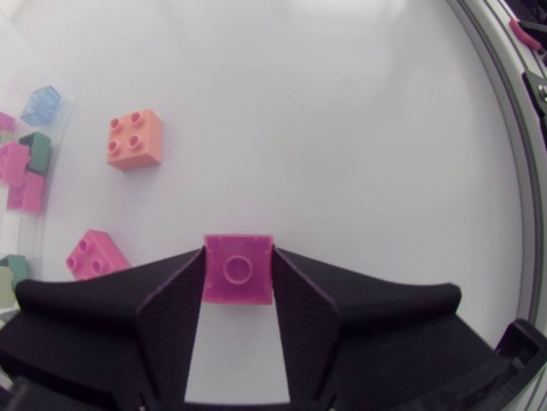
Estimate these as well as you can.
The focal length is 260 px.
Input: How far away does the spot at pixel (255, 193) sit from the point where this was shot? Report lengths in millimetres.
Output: 143 mm
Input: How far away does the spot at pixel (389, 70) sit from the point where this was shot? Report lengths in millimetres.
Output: 154 mm
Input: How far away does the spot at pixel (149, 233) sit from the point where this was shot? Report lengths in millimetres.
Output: 142 mm
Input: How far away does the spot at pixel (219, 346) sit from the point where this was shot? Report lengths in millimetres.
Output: 129 mm
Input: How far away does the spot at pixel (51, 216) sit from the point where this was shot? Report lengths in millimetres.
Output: 148 mm
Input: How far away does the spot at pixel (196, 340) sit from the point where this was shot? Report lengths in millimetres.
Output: 130 mm
